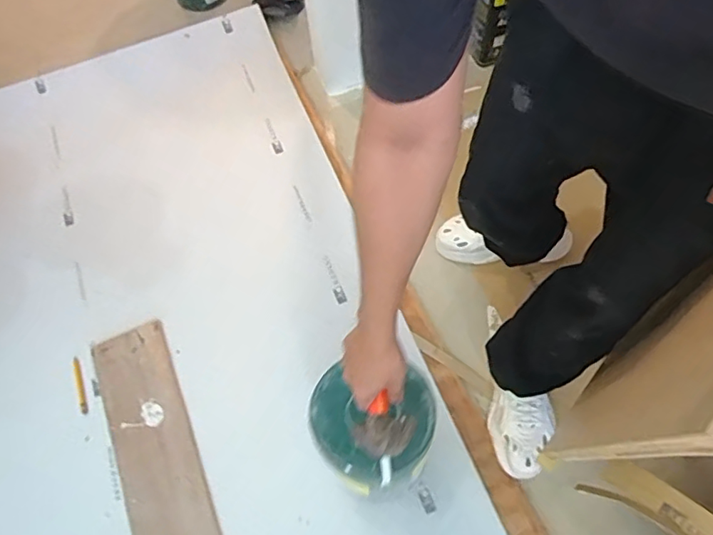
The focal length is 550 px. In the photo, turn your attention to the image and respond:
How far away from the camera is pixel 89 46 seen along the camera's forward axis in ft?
5.098

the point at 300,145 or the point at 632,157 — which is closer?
the point at 632,157

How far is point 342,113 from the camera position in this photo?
136.9cm

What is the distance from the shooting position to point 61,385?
1.047 metres

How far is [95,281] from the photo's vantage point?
1161 mm

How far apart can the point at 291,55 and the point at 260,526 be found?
111.4 centimetres

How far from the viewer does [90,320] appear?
1122 mm

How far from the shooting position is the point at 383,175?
0.407 meters

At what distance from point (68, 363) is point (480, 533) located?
82.3cm

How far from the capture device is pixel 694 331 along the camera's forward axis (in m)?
0.499

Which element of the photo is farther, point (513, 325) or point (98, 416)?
point (98, 416)

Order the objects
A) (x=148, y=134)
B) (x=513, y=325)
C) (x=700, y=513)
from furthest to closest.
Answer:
(x=148, y=134) → (x=513, y=325) → (x=700, y=513)

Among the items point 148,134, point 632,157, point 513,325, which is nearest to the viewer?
point 632,157

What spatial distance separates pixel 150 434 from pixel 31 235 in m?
0.538

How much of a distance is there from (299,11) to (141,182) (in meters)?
0.656

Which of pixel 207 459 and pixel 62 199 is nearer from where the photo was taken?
pixel 207 459

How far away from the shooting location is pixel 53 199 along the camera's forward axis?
1.253 metres

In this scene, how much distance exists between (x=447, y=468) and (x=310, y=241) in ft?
1.742

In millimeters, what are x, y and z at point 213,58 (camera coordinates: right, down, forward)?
(-371, -541, 1423)

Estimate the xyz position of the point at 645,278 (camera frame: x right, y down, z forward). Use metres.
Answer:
(0.312, 0.012, 0.593)

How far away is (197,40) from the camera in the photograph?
1.458m

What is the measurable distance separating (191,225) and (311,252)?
11.51 inches

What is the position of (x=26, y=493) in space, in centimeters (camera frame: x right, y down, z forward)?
(-57.1, 39.0, 94.8)
